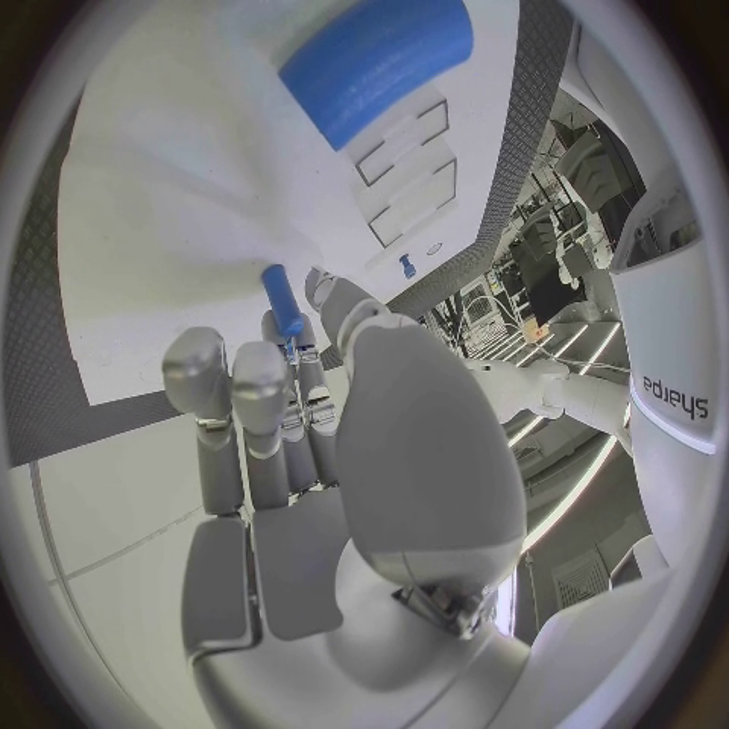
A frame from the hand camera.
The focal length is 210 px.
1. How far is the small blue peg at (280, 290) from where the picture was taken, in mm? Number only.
124
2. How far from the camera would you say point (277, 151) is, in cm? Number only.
6.8
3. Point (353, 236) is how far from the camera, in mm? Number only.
150
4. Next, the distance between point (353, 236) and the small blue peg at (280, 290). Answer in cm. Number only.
6.9
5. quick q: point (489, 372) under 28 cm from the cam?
No
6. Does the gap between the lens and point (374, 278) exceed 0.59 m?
No
